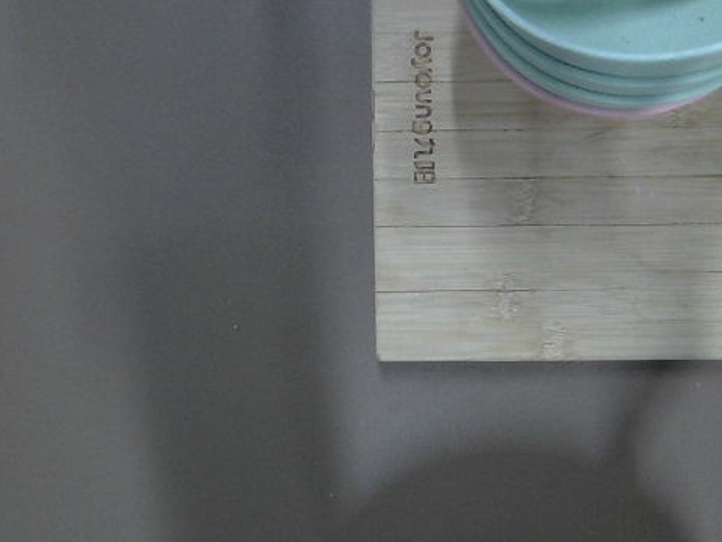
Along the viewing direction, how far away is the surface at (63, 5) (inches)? ~14.3 in
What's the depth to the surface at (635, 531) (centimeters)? ~34.7 cm
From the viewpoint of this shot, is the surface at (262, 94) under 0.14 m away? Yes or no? no
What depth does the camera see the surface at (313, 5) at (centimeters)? ~35.0 cm
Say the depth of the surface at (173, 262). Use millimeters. ~363 mm
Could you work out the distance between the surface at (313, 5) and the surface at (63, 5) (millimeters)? ~123 mm
